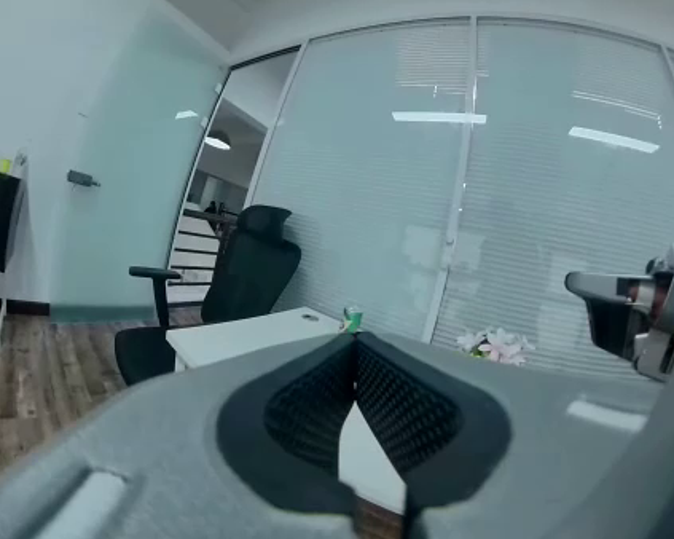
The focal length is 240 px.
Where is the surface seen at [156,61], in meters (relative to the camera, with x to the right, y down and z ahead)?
(-1.423, -1.466, 1.160)

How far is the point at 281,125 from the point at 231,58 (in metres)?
1.278

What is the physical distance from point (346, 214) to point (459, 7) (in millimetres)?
1368

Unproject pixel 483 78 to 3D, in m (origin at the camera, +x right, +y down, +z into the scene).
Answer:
(0.658, -0.828, 0.742)

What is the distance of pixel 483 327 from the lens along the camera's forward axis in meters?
0.807

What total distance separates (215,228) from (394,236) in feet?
7.771

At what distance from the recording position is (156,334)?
3.480 feet

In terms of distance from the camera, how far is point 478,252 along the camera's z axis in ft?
2.663

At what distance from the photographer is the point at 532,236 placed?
2.345 ft

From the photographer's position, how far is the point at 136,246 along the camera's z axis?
1627mm

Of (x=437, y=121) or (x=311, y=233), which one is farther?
(x=311, y=233)

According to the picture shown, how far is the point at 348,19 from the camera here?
1055 mm

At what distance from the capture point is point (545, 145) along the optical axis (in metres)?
0.658

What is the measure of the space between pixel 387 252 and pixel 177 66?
2.147m

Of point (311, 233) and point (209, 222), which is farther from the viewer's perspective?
point (209, 222)

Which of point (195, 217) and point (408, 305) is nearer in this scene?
point (408, 305)

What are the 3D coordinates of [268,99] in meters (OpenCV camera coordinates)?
(-0.758, -1.735, 2.078)

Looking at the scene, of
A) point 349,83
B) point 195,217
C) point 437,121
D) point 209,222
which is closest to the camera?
point 437,121

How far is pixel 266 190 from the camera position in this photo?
1.311 metres

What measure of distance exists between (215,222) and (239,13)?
222.4 centimetres

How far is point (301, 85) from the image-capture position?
1214 mm

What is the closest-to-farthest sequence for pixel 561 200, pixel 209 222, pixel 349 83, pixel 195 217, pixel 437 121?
pixel 561 200, pixel 437 121, pixel 349 83, pixel 195 217, pixel 209 222

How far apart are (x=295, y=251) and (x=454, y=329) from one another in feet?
2.371
